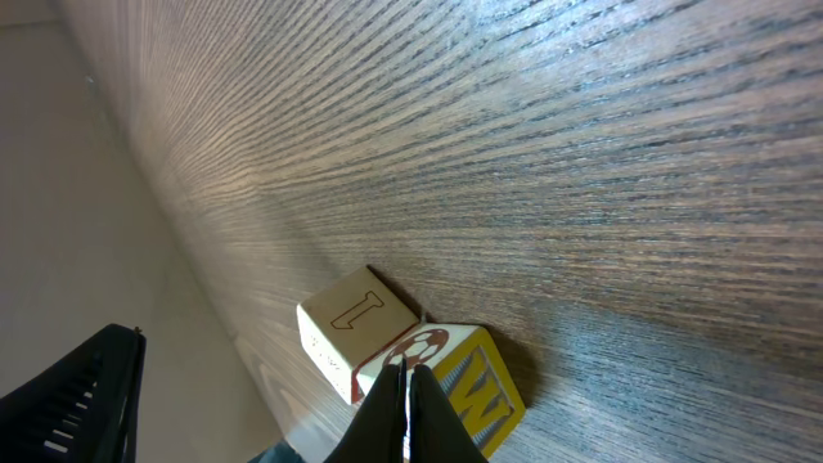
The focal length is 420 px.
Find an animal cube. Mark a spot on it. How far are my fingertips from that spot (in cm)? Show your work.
Where the fingertips would meet: pixel (406, 383), depth: about 9.5 cm
Animal cube: pixel (453, 347), depth: about 10.7 cm
Ahead = object depth - fingertip depth = 10.7 - 9.5 = 1.2 cm
Right of the fingertips: about 1.2 cm
Down from the fingertips: about -0.5 cm
Distance = sqrt(ahead^2 + right^2 + down^2) = sqrt(1.2^2 + 1.2^2 + (-0.5)^2) = 1.8 cm
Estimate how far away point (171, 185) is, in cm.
39.5
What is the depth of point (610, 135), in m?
0.06
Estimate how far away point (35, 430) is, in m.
0.17
